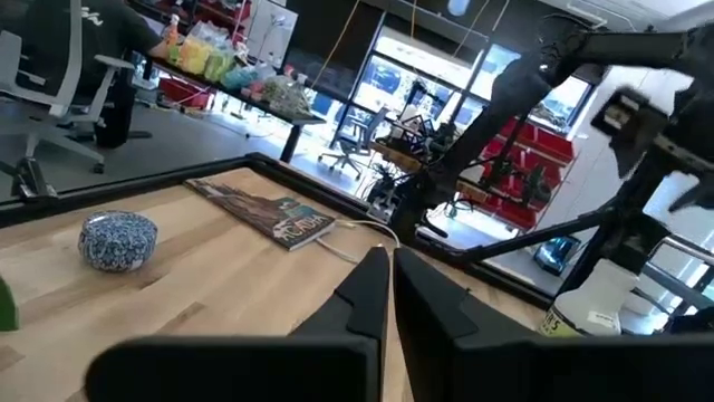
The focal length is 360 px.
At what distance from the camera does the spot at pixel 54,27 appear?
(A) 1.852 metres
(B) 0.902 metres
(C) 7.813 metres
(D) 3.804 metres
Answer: (A)
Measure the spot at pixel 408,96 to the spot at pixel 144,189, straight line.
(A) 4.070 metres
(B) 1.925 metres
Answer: (A)
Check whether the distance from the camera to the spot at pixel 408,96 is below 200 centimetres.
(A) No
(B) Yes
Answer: (A)
